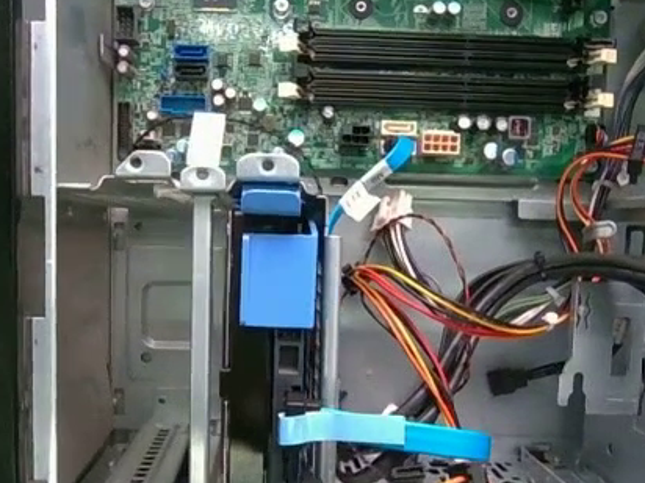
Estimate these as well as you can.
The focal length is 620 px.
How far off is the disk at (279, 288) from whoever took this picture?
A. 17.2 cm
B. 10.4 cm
A. 17.2 cm
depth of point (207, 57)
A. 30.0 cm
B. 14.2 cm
A. 30.0 cm
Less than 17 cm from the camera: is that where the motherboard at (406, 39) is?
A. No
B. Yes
A. No
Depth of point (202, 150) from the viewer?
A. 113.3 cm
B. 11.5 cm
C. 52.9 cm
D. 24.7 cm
D. 24.7 cm
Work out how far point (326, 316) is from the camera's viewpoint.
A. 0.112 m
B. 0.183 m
B. 0.183 m
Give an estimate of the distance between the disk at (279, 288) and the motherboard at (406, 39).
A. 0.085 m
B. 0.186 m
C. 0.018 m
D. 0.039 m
B. 0.186 m
